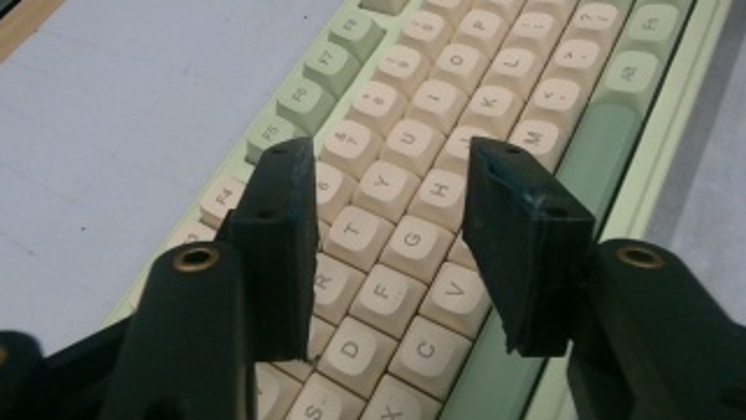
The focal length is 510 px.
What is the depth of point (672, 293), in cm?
7.0
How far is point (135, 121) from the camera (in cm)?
26.6
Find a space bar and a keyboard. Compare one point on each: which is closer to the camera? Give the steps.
Space bar: at (496, 381), depth ≈ 12.9 cm
Keyboard: at (531, 40), depth ≈ 18.1 cm
Depths: 12.9 < 18.1
Closer to the camera: space bar
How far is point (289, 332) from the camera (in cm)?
8.4
